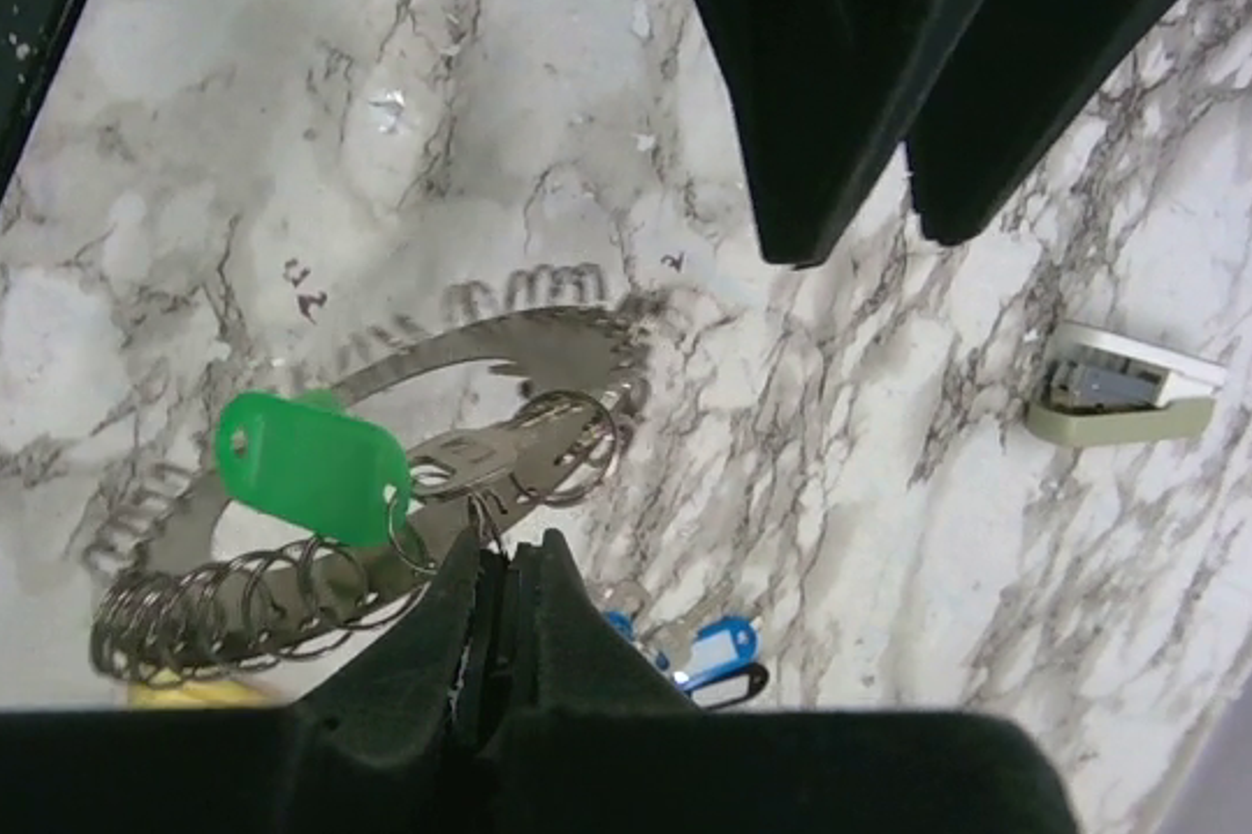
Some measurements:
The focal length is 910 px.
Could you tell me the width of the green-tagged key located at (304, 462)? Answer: 2.3 cm
